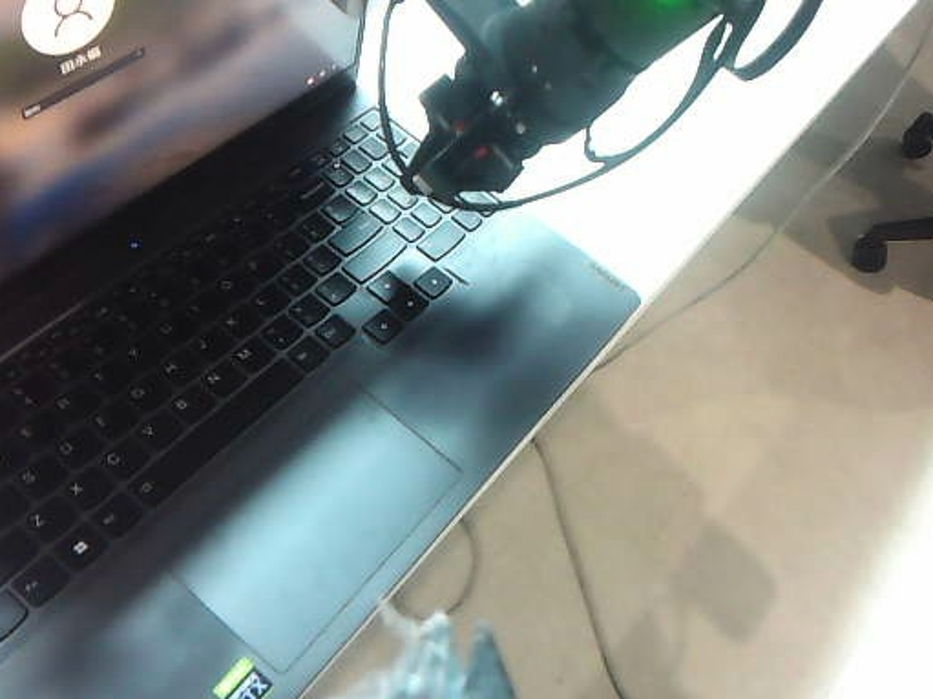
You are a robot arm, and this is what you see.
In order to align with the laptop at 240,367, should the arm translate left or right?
Left
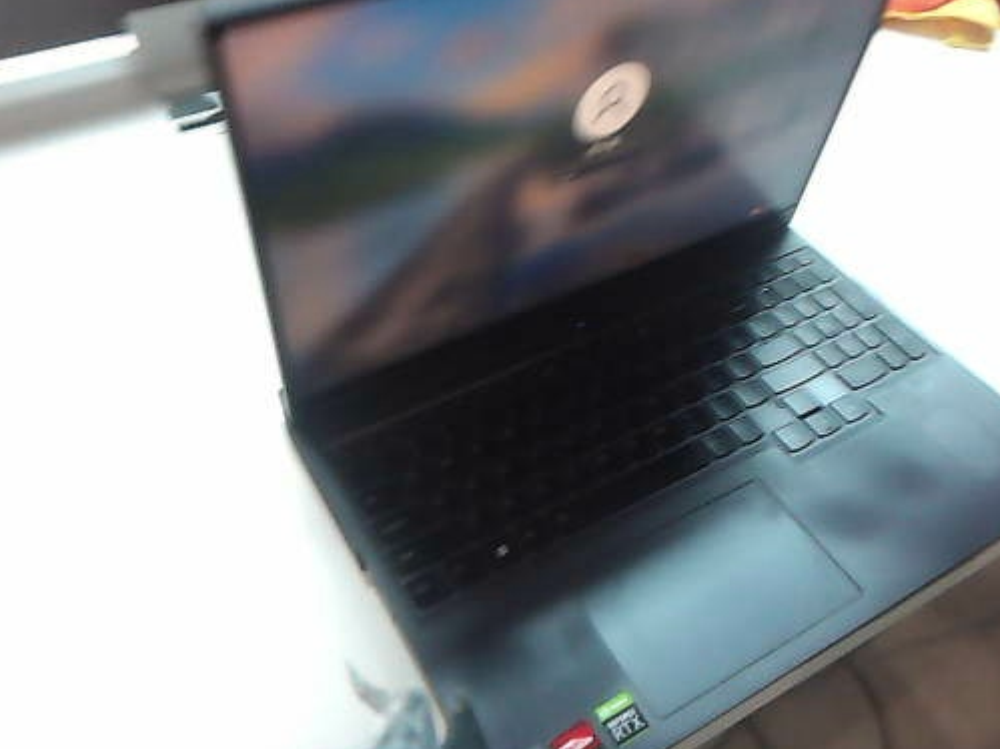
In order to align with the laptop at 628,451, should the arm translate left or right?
Right
